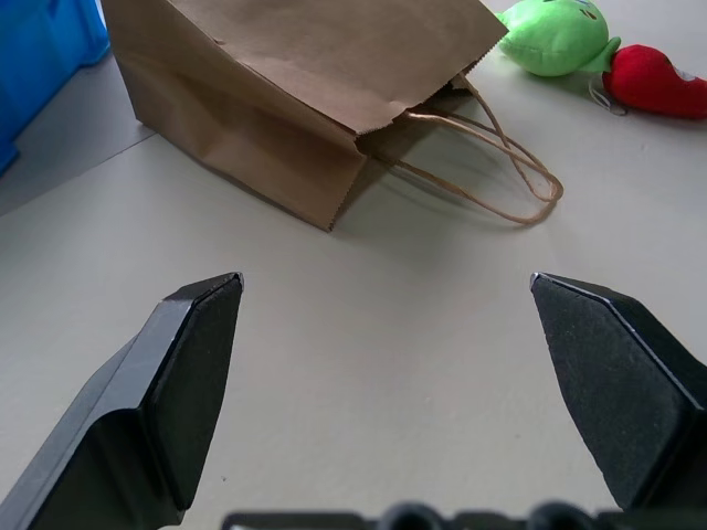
For my depth test, please say which of point (x=422, y=154) and point (x=93, y=230) is the farther object.
Options: point (x=93, y=230) | point (x=422, y=154)
point (x=422, y=154)

Nearer to camera: point (x=103, y=78), or point (x=223, y=221)?
Options: point (x=223, y=221) | point (x=103, y=78)
point (x=223, y=221)

I'd like the distance from the camera to point (x=292, y=89).
Options: 19.2 centimetres | 38.3 centimetres
19.2 centimetres

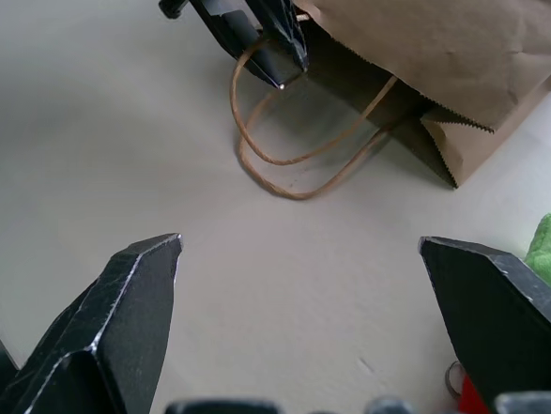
For my depth test, please say which of point (x=83, y=202) and point (x=156, y=380) is the farther object.
Options: point (x=83, y=202) | point (x=156, y=380)
point (x=83, y=202)

Nearer to camera: point (x=388, y=369), or point (x=202, y=205)?
Options: point (x=202, y=205) | point (x=388, y=369)
point (x=388, y=369)

I'd like the distance from the camera to point (x=63, y=315).
Options: 45.1 centimetres | 23.4 centimetres | 6.3 centimetres | 12.1 centimetres
6.3 centimetres

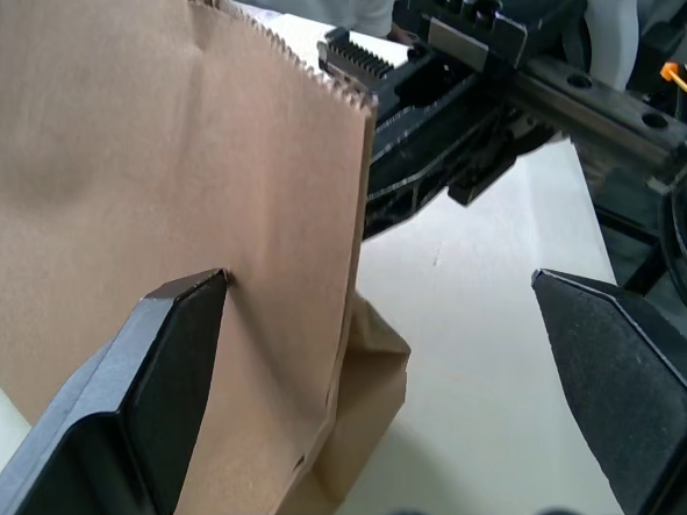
For my depth test, please say which of point (x=617, y=386) and point (x=629, y=34) is the farther object.
Options: point (x=629, y=34) | point (x=617, y=386)
point (x=629, y=34)

I'd like the distance from the camera to point (x=149, y=259).
Options: 7.5 centimetres | 16.1 centimetres | 23.5 centimetres | 11.0 centimetres
11.0 centimetres

